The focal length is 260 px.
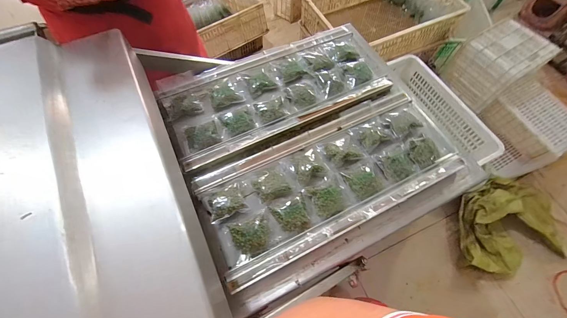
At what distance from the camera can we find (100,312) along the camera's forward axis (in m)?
0.334

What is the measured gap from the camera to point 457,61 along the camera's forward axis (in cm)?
139.6

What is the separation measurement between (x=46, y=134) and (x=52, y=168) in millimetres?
69

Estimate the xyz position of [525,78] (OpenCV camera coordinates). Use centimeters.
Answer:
(121.6, -40.6, 127.9)

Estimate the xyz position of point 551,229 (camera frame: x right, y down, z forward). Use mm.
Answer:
(1423, 375, 1358)

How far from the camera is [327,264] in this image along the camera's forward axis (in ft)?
1.829

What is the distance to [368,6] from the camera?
1454 mm

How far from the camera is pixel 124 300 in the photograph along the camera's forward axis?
340 mm

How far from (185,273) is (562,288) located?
6.048 ft

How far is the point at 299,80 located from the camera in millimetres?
738

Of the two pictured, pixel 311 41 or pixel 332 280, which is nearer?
pixel 332 280

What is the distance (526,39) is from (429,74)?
2.293ft

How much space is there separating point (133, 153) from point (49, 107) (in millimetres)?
172

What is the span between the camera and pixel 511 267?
4.104ft

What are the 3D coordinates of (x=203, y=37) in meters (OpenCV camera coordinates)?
(-0.427, -0.649, 1.367)

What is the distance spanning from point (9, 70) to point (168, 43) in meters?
0.429

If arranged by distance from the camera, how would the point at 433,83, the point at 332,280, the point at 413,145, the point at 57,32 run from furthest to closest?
1. the point at 433,83
2. the point at 57,32
3. the point at 413,145
4. the point at 332,280

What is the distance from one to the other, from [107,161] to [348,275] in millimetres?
524

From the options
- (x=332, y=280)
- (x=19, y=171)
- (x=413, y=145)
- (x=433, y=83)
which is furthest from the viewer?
(x=433, y=83)

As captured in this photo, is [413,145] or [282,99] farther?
[282,99]

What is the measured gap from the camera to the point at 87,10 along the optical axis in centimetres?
70.4

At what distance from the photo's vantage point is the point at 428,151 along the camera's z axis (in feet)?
2.021
